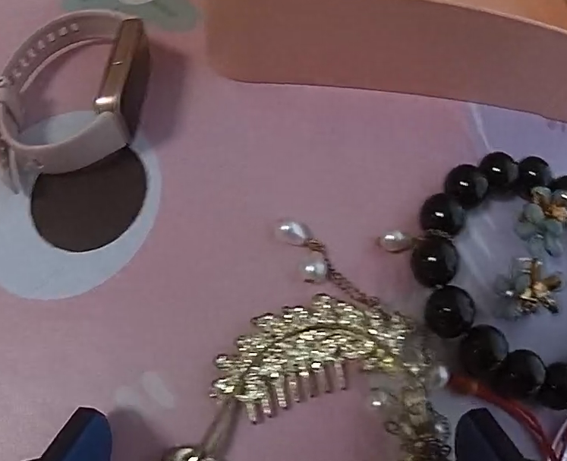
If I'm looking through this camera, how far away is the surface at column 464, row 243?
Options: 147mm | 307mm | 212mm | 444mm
147mm
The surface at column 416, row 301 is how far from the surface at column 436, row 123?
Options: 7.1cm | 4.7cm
7.1cm
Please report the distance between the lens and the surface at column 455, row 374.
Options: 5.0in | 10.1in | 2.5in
5.0in
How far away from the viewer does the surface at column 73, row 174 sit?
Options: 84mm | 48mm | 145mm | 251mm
145mm
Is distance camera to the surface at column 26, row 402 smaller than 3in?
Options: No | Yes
No
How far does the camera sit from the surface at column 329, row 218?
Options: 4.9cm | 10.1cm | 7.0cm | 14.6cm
14.6cm
